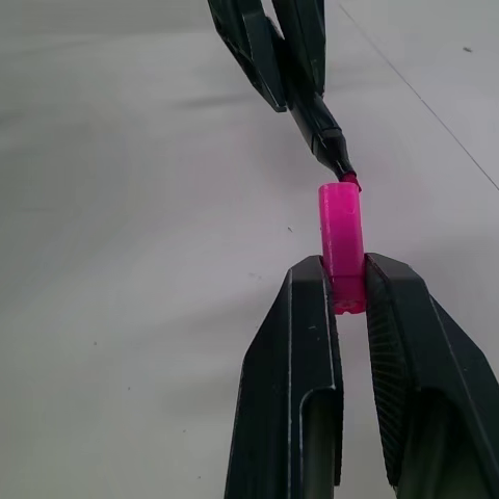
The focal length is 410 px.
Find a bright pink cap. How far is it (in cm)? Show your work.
Pixel: (339, 236)
Opposite edges: (337, 183), (348, 312)
Span in the image = sqrt((348 - 337)^2 + (312 - 183)^2) = 129 px
Actual span ≈ 3.2 cm
Depth = focal length * actual span / span in the image = 410 * 3.2 / 129 = 10.2 cm
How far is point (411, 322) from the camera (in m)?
0.07
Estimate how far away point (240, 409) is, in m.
0.06
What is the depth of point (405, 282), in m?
0.08
